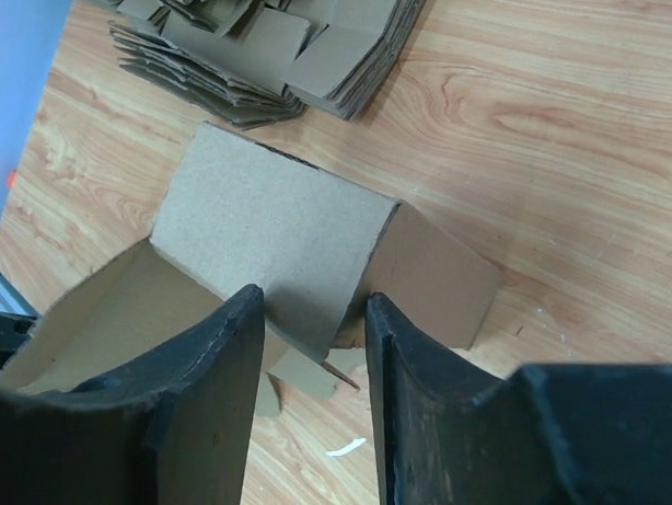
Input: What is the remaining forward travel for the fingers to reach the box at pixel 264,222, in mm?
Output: 25 mm.
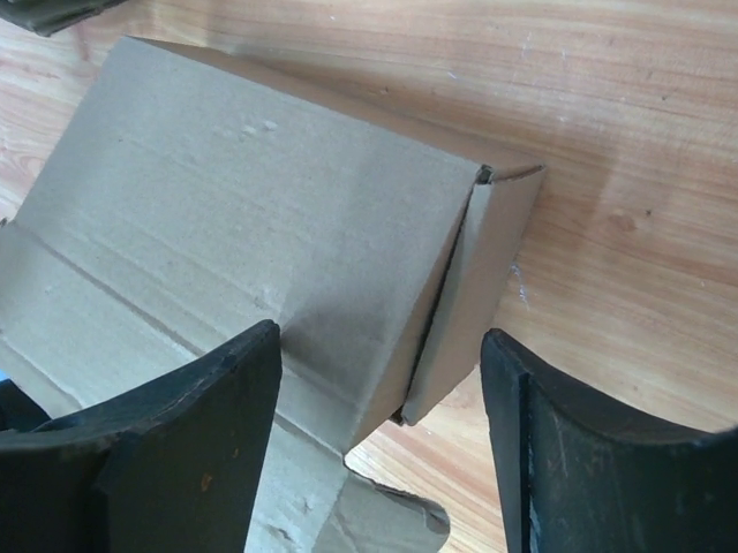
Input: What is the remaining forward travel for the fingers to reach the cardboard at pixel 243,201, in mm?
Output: 39 mm.
